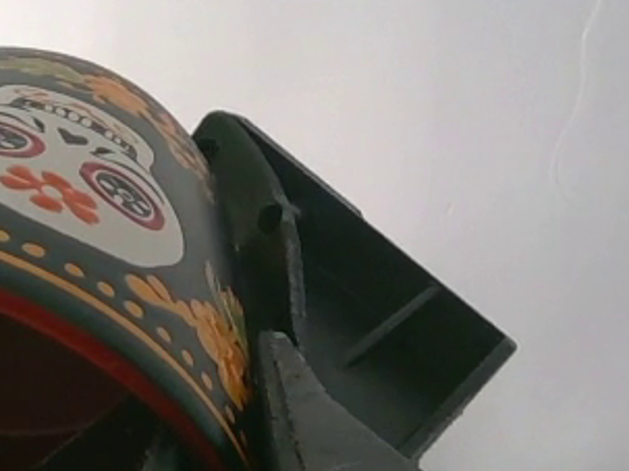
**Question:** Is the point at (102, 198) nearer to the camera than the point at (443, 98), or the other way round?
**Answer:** the point at (102, 198)

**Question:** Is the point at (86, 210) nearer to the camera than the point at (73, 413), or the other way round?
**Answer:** the point at (86, 210)

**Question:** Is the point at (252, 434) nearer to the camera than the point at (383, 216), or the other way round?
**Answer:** the point at (252, 434)

